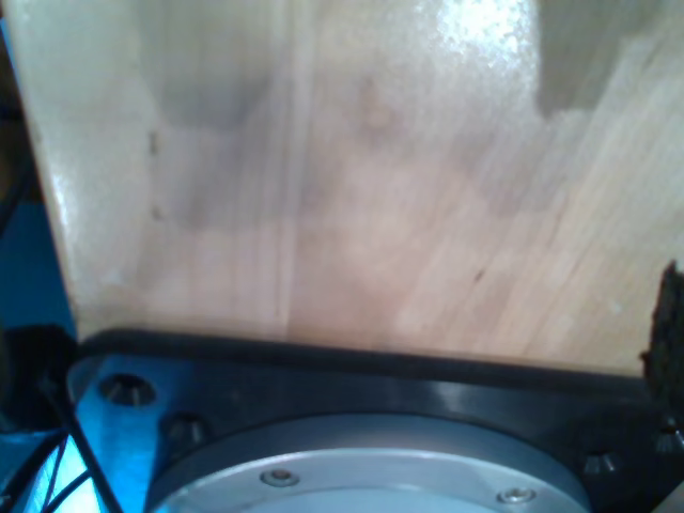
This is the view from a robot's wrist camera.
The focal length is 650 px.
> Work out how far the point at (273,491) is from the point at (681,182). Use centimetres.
10.3
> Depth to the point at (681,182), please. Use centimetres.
10.4
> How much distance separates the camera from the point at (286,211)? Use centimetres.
10.9
